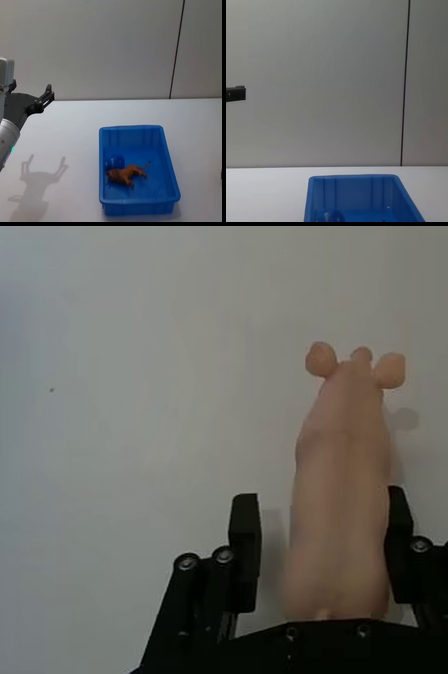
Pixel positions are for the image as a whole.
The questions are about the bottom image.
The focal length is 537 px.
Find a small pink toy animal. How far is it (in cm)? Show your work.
Pixel: (338, 471)
Edge pixels: (294, 480), (386, 487)
Span in the image = sqrt((386 - 294)**2 + (487 - 480)**2) = 92 px
Real span ~ 2.7 cm
Depth = focal length * real span / span in the image = 537 * 2.7 / 92 = 15.8 cm
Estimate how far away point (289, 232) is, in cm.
25.1
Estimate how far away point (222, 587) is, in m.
0.136
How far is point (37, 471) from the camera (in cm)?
20.0
